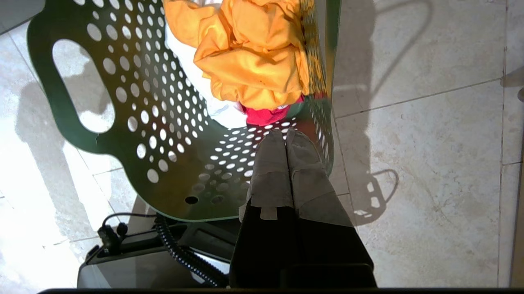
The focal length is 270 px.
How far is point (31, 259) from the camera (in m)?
0.932
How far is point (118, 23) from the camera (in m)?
0.356
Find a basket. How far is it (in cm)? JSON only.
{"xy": [186, 157], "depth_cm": 46.9}
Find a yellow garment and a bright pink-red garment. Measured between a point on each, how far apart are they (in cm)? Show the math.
Yellow garment: at (244, 36), depth ≈ 40.3 cm
Bright pink-red garment: at (263, 117), depth ≈ 57.6 cm
Difference across the image ≈ 10.9 cm
Depth difference = 57.6 - 40.3 = 17.3 cm
Distance = √(difference across the image² + depth difference²) = √(10.9² + 17.3²) = 20.4 cm
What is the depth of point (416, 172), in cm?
62.8
